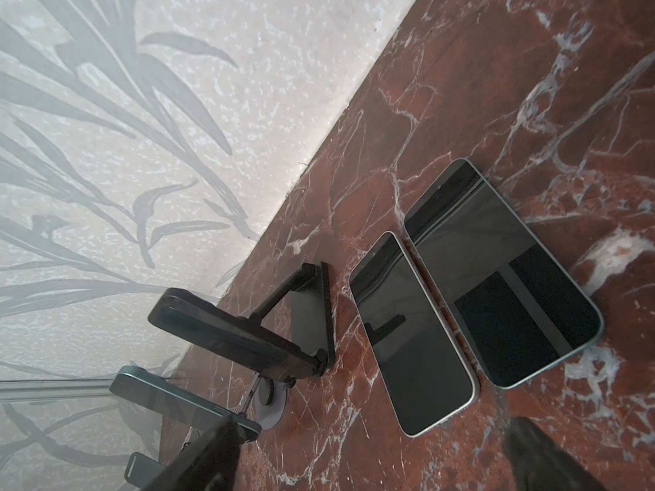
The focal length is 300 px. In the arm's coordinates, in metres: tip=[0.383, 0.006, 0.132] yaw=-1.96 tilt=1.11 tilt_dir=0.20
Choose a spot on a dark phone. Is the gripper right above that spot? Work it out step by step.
Dark phone: at (228, 335)
Where the gripper would land: (521, 408)
Offset right in the picture ~ -0.196 m
Offset up in the picture ~ 0.050 m
Picture right, in the arm's axes = (cos(yaw), sin(yaw)) = (cos(-1.96), sin(-1.96)) = (-0.379, -0.925)
Picture up, in the arm's axes = (-sin(yaw), cos(yaw)) = (0.925, -0.379)
Move = offset right * picture right + offset up * picture up = -0.196 * (-0.379, -0.925) + 0.050 * (0.925, -0.379) = (0.121, 0.162) m
Goal = tip + move = (0.383, 0.006) + (0.121, 0.162) = (0.504, 0.168) m
Length of the move = sqrt(0.121**2 + 0.162**2) = 0.202 m
Lined up (within 0.02 m)? 0.202 >= 0.02, so no
